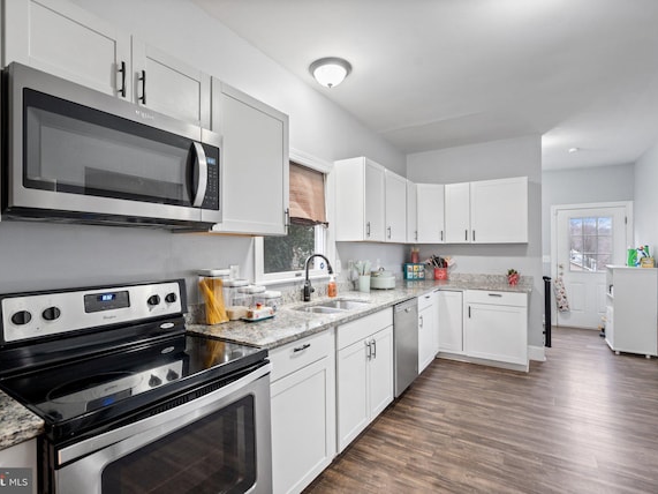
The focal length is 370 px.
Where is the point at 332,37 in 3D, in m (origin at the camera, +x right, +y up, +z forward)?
(0.02, 1.35, 2.37)

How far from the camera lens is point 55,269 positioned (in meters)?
1.43

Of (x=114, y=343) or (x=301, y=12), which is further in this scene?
(x=301, y=12)

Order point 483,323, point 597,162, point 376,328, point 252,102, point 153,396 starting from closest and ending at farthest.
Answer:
point 153,396 < point 252,102 < point 376,328 < point 483,323 < point 597,162

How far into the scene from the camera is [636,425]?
107 inches

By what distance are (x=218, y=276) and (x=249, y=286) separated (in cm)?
22

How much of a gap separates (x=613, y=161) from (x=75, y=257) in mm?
6950

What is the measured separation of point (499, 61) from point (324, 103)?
140 centimetres

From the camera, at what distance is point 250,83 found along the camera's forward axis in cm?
245

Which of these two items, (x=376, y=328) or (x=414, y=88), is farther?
(x=414, y=88)

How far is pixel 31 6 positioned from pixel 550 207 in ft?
23.1

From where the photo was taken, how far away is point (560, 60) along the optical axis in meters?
2.66

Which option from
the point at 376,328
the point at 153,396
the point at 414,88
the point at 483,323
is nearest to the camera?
the point at 153,396

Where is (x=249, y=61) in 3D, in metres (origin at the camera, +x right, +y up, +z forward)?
(-0.53, 1.24, 2.44)

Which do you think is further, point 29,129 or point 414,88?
point 414,88

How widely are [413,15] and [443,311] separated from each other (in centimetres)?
302

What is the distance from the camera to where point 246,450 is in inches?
55.2

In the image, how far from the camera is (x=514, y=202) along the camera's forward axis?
4.17m

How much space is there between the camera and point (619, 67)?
2.78 m

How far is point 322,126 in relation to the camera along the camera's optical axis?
3.21 m

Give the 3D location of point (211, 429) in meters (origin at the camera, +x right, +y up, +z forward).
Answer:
(-0.41, -0.63, 1.25)

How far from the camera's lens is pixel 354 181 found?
3.34m

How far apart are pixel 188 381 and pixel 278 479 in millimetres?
826
